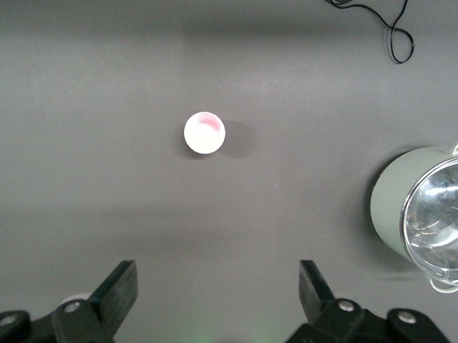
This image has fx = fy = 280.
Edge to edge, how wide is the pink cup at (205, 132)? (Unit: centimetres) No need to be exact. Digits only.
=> 8
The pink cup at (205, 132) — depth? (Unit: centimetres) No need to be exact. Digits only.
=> 57
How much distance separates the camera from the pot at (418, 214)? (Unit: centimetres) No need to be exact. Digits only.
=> 61
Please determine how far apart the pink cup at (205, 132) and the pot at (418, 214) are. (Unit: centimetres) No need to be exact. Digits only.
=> 50
